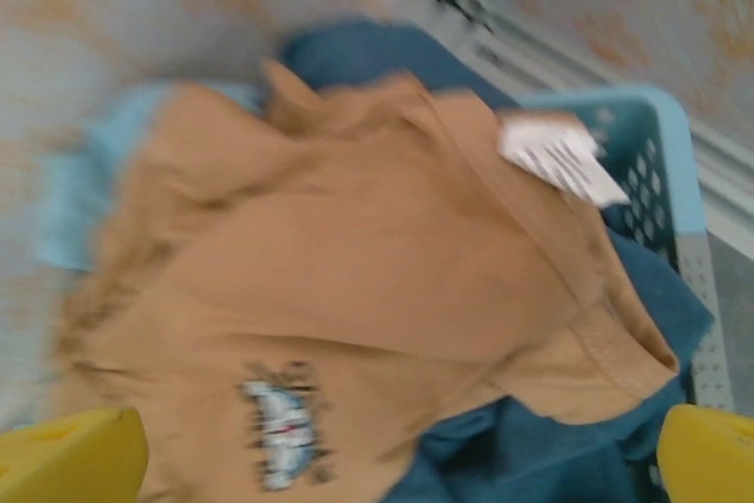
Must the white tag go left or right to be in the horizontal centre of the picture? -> Left
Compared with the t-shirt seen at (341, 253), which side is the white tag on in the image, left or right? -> Right
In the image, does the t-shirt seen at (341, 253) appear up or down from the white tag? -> Down
